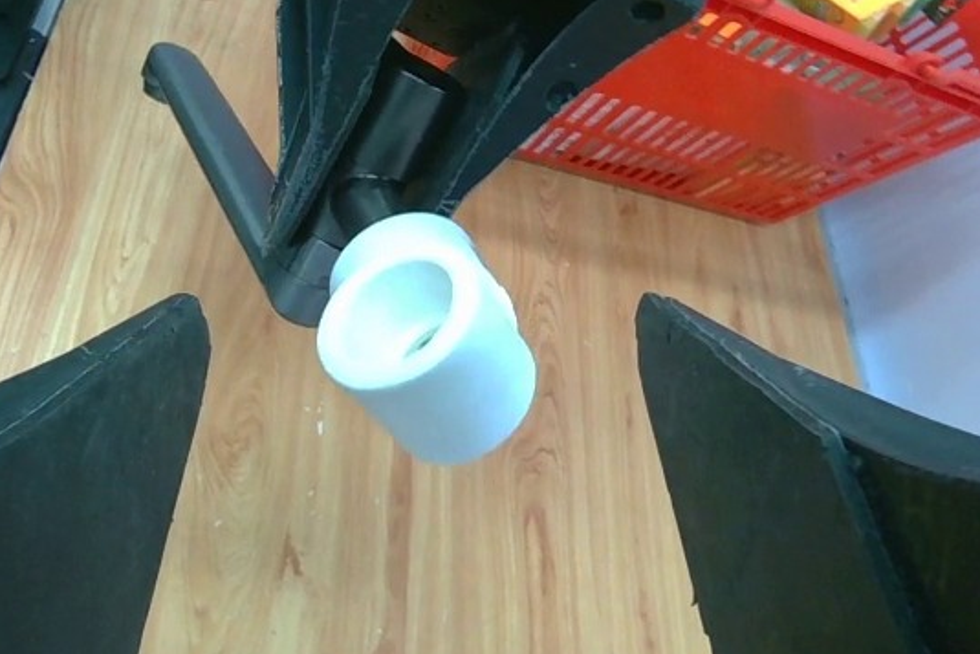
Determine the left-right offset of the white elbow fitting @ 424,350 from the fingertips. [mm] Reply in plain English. Measured sideways from the fingers, the position of the white elbow fitting @ 424,350 is 5 millimetres right.
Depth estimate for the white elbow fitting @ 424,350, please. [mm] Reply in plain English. Measured from the camera, the white elbow fitting @ 424,350 is 145 millimetres away.
